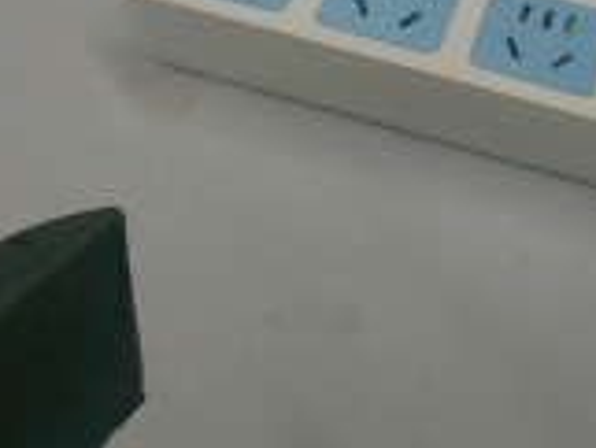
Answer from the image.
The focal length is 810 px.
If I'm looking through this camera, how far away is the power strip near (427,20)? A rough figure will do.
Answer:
0.21 m.
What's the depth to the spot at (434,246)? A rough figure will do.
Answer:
0.21 m.
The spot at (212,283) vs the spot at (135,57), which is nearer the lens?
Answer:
The spot at (212,283).
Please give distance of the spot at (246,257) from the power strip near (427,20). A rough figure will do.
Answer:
0.08 m.
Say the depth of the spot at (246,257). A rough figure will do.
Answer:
0.21 m.
